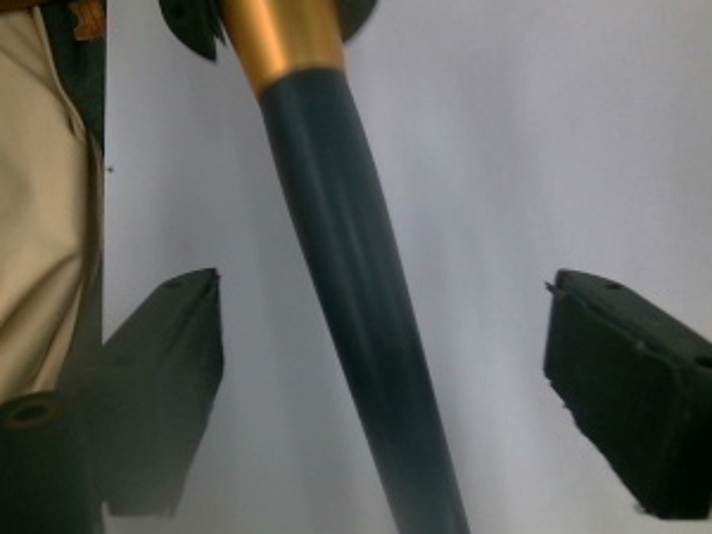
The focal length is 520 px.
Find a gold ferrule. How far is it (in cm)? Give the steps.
Pixel: (281, 20)
Endpoints: (232, 42), (338, 26)
Size in the image = sqrt((338 - 232)^2 + (42 - 26)^2) = 107 px
Physical size ≈ 1.9 cm
Depth = focal length * physical size / size in the image = 520 * 1.9 / 107 = 9.2 cm
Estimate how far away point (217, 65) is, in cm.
17.8
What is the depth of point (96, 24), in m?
0.289
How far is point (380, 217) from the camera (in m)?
0.087
